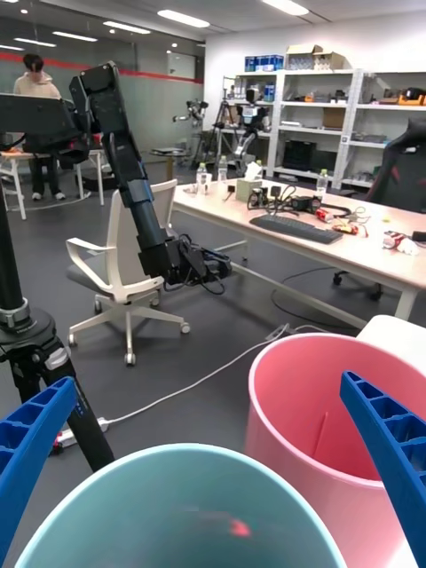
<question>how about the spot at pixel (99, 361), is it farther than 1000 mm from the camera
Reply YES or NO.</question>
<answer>YES</answer>
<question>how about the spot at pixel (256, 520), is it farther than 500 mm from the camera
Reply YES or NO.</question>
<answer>NO</answer>
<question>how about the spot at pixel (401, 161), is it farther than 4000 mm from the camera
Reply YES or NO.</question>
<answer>NO</answer>
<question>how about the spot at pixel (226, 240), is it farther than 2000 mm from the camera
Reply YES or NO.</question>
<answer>YES</answer>
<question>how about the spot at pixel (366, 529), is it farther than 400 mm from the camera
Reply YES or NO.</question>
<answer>NO</answer>
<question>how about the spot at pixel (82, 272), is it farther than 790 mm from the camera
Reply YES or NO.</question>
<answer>YES</answer>
